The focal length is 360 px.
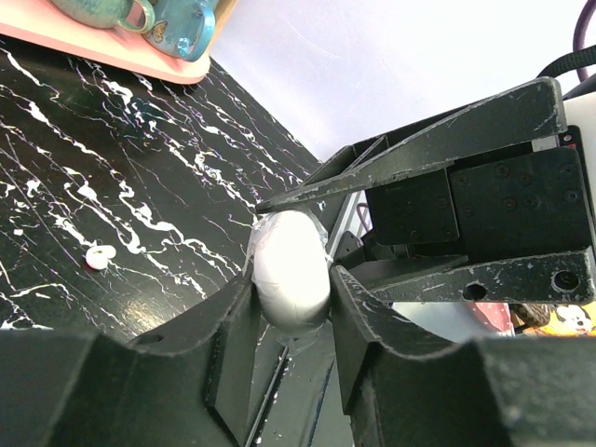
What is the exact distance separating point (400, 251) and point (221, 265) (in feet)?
0.95

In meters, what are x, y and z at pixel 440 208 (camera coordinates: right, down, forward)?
(0.070, -0.009, 0.179)

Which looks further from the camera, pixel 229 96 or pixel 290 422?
pixel 229 96

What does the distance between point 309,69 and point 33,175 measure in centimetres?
53.6

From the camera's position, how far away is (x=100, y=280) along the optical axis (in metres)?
0.35

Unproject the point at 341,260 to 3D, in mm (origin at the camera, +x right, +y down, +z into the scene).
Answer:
(68, 54, 588)

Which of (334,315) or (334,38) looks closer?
(334,315)

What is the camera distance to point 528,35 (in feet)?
1.98

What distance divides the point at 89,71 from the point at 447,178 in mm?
501

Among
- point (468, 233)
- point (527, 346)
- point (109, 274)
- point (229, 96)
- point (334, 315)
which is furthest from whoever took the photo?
point (229, 96)

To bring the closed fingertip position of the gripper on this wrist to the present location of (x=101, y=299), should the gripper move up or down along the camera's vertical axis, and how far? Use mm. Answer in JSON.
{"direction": "down", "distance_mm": 49}

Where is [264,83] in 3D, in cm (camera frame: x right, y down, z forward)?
(-7.2, -30.1, 75.9)

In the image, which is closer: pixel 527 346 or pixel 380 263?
pixel 527 346

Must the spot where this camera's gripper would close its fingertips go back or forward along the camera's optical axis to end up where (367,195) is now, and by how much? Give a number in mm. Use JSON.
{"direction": "forward", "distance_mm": 60}

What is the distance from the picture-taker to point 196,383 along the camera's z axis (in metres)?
0.06

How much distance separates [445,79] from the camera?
0.67 m

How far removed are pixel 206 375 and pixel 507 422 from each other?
0.05m

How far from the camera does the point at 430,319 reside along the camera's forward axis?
0.70 metres

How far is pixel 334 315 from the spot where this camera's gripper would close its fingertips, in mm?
25

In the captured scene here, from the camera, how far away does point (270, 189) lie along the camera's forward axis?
1.966 feet

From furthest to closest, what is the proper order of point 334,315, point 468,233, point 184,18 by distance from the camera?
point 184,18 → point 468,233 → point 334,315

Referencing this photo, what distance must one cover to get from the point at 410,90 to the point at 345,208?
0.851 feet

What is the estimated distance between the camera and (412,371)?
1.84 inches

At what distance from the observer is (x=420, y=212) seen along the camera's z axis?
18.8 cm

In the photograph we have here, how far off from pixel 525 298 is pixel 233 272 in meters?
0.36

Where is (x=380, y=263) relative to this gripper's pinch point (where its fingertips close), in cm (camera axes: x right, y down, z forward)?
(4.6, 0.0, 4.7)

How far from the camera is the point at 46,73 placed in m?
0.43
